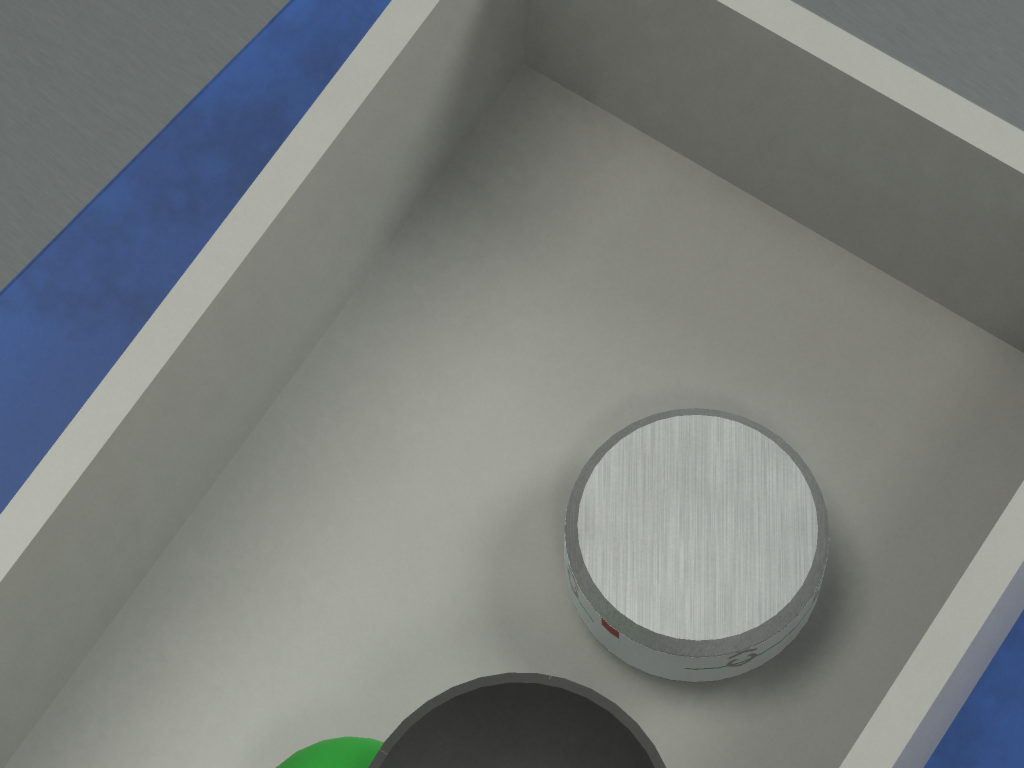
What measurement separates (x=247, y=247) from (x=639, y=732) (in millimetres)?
191

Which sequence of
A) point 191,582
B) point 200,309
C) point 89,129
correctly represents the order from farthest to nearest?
point 89,129 > point 191,582 > point 200,309

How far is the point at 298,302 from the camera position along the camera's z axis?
111.8cm

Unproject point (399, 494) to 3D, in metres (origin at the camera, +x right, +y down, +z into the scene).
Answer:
(-0.037, 0.037, 1.140)

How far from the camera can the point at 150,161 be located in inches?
46.91

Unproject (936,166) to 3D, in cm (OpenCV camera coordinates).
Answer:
(13.4, -6.9, 108.4)

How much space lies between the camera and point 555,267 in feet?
3.844

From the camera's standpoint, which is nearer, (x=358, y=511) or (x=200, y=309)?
(x=200, y=309)

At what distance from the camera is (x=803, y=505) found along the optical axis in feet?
3.609

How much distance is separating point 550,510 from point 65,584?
0.560ft

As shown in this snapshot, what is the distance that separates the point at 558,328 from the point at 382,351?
6.0cm

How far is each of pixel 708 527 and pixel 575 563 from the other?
4.4 cm

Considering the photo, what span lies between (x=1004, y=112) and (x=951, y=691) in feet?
3.851

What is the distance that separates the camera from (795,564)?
3.584 feet

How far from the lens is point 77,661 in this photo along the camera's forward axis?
1113 mm

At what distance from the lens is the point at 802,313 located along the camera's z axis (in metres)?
1.164

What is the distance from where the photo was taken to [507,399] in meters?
1.153

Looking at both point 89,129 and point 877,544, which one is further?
point 89,129

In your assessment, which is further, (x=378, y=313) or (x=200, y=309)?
(x=378, y=313)

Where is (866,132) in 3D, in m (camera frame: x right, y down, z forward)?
(0.113, -0.080, 1.093)

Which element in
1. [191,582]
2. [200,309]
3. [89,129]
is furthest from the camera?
[89,129]

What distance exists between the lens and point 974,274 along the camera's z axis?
1.131 m

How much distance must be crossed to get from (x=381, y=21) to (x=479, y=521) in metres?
0.173
